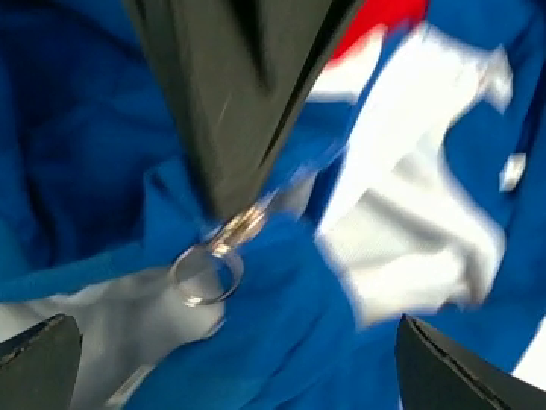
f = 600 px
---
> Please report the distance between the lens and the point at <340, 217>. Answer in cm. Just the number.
37.4
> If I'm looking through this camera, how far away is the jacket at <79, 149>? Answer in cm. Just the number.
28.3
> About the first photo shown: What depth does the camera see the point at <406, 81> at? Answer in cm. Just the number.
39.0
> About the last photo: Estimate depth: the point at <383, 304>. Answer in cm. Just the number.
37.1
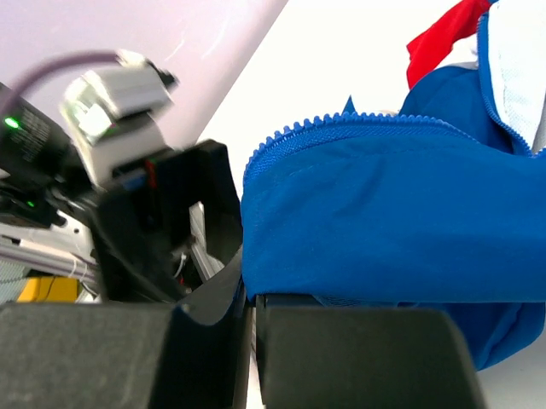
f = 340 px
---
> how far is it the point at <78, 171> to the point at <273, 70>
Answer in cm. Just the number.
49.1
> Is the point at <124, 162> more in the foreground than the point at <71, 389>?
no
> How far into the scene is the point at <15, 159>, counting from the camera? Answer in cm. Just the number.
21.3
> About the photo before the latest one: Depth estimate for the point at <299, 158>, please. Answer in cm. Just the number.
17.4
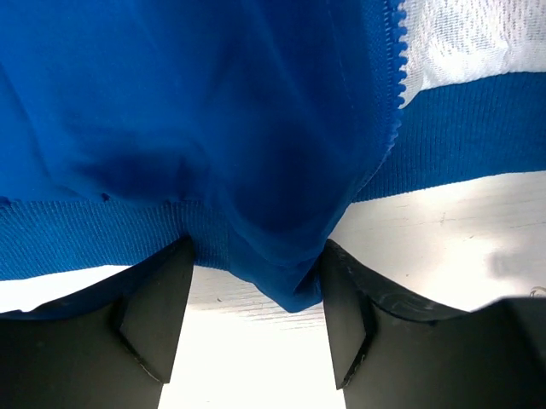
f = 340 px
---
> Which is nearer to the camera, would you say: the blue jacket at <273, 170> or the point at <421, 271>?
blue jacket at <273, 170>
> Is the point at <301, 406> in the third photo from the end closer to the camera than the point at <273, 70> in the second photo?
yes
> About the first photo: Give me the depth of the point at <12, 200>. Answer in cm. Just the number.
24.7
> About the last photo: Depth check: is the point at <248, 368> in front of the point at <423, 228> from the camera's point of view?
no
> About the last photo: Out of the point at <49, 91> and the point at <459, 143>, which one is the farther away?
point at <459, 143>
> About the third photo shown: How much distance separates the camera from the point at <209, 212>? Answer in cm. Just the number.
13.1
